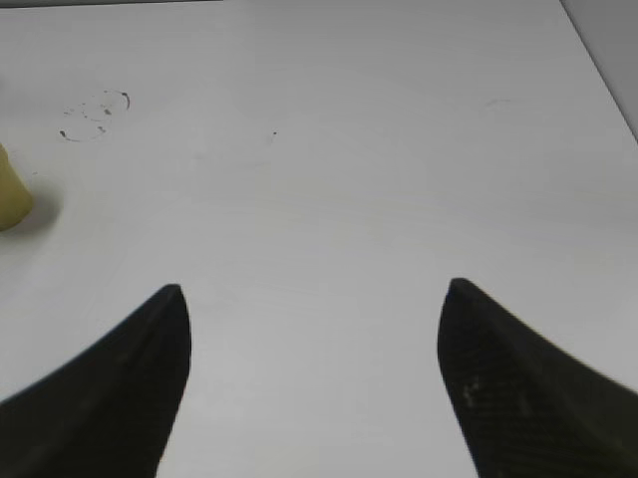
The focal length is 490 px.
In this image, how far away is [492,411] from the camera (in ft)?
0.303

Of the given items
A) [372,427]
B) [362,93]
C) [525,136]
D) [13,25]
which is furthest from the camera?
[13,25]

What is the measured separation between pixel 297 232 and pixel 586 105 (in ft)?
1.025

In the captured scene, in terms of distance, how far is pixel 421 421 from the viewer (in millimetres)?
317

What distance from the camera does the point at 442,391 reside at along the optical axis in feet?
1.073

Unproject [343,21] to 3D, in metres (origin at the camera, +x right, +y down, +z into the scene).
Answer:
(0.026, -0.236, 0.581)

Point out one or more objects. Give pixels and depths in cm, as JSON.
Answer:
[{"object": "cup", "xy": [12, 194], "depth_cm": 40.6}]

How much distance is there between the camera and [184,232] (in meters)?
0.412

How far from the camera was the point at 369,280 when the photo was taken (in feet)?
1.240

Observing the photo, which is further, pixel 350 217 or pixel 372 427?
pixel 350 217

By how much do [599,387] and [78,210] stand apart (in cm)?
43.9

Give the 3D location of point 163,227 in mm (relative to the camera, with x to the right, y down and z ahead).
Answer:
(-133, 6, 416)

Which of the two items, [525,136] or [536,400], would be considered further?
[525,136]

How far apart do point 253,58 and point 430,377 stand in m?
0.389

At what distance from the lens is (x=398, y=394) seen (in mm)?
327

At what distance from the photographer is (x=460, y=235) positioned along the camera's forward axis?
39.8cm

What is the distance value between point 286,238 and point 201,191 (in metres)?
0.094

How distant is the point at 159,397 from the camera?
10.0 centimetres
